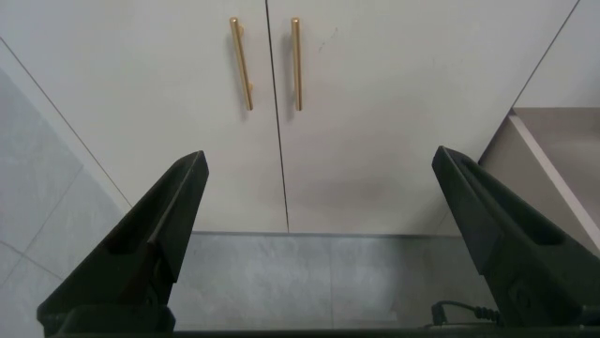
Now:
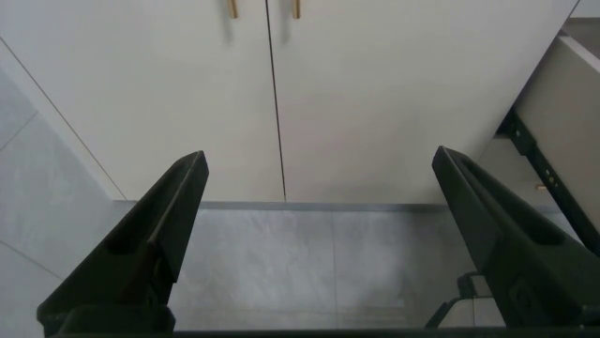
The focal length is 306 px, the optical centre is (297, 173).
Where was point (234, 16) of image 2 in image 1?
[250, 107]
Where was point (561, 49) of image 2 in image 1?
[513, 125]
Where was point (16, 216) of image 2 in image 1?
[67, 255]
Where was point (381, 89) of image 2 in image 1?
[369, 152]
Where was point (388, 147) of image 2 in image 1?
[376, 192]
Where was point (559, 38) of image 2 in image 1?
[509, 116]
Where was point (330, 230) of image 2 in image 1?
[328, 255]
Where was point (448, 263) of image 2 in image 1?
[431, 285]
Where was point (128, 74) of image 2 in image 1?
[160, 141]
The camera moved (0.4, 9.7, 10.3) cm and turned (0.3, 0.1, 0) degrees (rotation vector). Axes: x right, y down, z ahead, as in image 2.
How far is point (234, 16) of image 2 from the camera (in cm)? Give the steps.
In image 1: (250, 107)
Lens distortion: small
Without the rotation = (250, 107) rotated by (-0.3, -0.1, 0) degrees = (250, 109)
Shift in y = 109 − 16 = 93 px
Pixels from centre = 109 − 173 = -64 px
Depth = (focal length × move down − pixels from centre × move ahead) ÷ shift = (306 × 9.7 − (-64) × 10.3) ÷ 93 = (2968.2 − (-659.2)) ÷ 93 = 3627.4 ÷ 93 = 39.0 cm
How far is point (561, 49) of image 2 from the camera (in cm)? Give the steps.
In image 1: (513, 125)
Lens distortion: too large to triangulate
Estimated depth ≈ 43.3 cm
